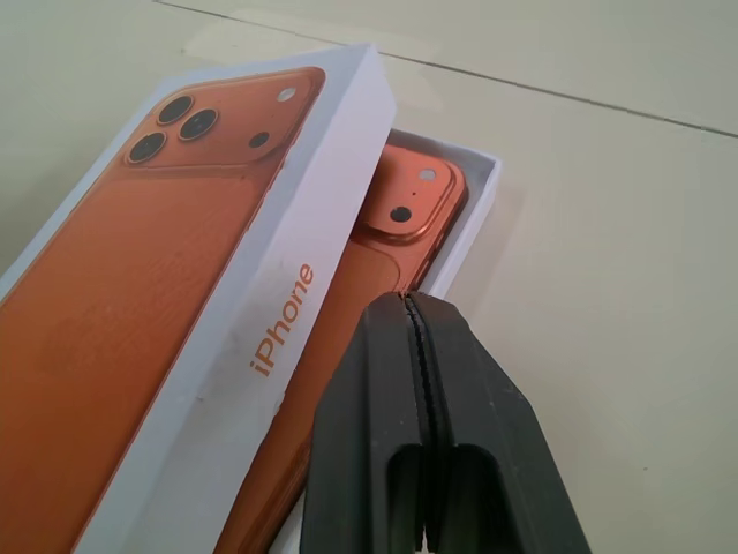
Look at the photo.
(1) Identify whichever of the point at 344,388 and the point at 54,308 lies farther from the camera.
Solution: point at 54,308
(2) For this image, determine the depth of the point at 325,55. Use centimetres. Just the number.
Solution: 14.2
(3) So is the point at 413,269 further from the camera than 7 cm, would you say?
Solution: Yes
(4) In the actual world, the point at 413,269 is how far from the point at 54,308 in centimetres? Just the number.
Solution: 10.3
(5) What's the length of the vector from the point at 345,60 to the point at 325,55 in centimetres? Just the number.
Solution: 0.9
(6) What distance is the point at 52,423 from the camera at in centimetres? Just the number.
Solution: 10.3
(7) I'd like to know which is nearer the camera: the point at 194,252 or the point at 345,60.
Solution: point at 194,252
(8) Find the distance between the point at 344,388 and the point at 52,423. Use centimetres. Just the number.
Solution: 7.9
